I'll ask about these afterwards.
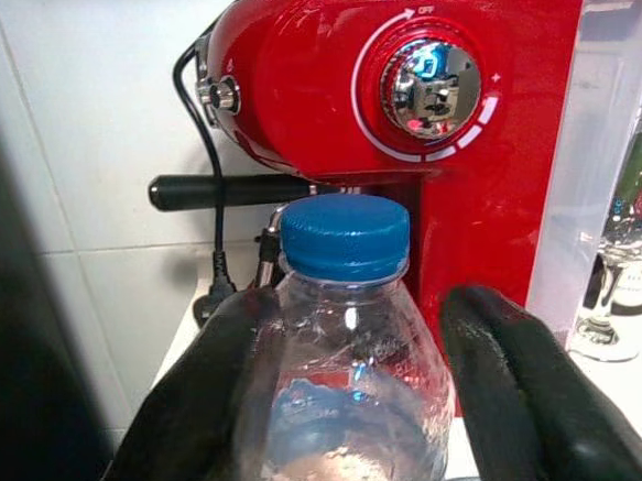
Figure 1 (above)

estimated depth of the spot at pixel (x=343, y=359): 0.110 meters
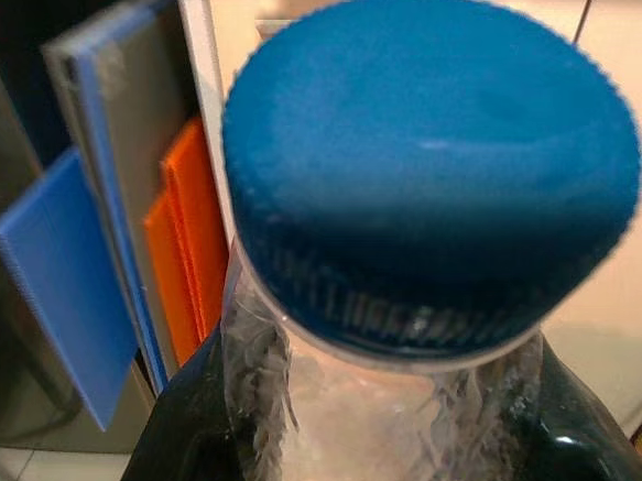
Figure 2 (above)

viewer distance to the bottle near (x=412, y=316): 0.074 meters
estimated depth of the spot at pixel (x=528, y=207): 0.080 meters
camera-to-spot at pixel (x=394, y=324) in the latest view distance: 0.073 meters
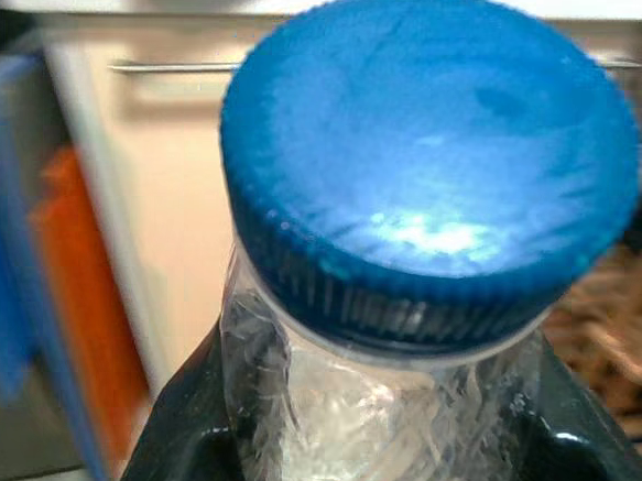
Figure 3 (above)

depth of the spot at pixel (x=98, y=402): 0.721 meters
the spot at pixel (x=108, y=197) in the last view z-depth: 0.601 meters
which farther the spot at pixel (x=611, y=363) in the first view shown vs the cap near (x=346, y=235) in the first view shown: the spot at pixel (x=611, y=363) in the first view shown
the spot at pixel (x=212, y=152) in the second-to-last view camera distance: 0.430 meters
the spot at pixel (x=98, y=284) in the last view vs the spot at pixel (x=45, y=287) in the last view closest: the spot at pixel (x=45, y=287) in the last view
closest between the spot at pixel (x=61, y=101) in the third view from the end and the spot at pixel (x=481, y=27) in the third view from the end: the spot at pixel (x=481, y=27) in the third view from the end
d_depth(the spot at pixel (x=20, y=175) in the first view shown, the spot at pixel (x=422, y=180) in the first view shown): 0.215 meters
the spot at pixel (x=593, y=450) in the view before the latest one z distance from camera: 0.058 meters
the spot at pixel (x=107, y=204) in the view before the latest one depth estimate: 0.357 meters
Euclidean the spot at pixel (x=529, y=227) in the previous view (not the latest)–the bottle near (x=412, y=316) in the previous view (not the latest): 0.028 meters
